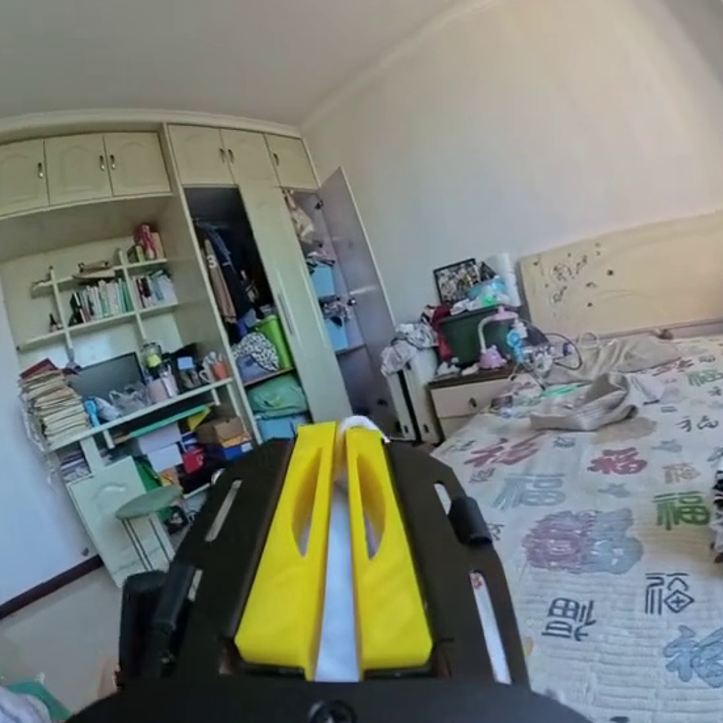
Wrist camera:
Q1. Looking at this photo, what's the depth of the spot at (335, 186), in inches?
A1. 102.7 in

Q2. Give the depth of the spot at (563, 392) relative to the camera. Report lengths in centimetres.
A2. 117.1 cm

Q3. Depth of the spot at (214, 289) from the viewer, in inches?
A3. 79.9 in

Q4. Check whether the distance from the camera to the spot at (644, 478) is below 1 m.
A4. yep

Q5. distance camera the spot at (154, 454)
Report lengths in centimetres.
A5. 177.0 cm

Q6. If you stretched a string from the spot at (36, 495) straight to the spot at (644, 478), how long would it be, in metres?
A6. 2.444 m

